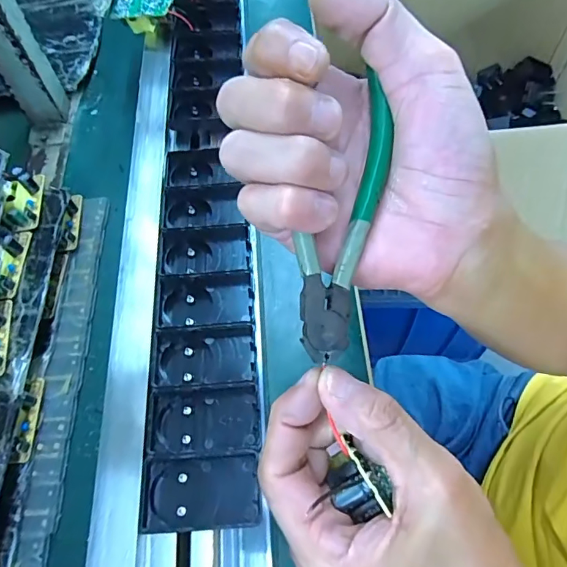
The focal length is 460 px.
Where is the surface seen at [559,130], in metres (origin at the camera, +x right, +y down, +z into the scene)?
(0.324, -0.180, 0.540)

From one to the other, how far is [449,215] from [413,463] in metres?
0.103

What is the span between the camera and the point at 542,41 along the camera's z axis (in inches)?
33.81

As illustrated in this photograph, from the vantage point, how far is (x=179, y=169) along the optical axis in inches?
16.34

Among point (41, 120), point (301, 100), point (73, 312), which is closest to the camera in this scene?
point (301, 100)

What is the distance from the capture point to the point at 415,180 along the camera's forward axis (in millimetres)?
191

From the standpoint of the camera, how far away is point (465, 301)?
22.6cm

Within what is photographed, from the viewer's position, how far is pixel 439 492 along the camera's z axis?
0.183 metres

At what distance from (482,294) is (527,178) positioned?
1.380 ft

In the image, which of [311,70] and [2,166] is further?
[2,166]

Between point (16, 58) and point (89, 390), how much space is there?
338 mm

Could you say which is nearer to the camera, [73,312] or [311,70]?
[311,70]

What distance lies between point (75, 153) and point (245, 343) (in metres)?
0.331

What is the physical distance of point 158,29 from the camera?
1.638ft

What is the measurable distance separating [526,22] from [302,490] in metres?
0.950

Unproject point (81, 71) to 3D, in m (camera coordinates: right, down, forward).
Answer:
(-0.247, -0.259, 0.563)

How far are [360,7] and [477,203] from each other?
9.2 cm

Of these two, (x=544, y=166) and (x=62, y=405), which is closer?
(x=62, y=405)

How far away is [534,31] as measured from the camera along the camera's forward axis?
0.843 metres

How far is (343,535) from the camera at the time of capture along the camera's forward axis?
0.607 feet

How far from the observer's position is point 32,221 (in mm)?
408

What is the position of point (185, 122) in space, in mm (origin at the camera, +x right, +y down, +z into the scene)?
(-92, -152, 435)

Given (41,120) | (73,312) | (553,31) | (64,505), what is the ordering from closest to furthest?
1. (64,505)
2. (73,312)
3. (41,120)
4. (553,31)
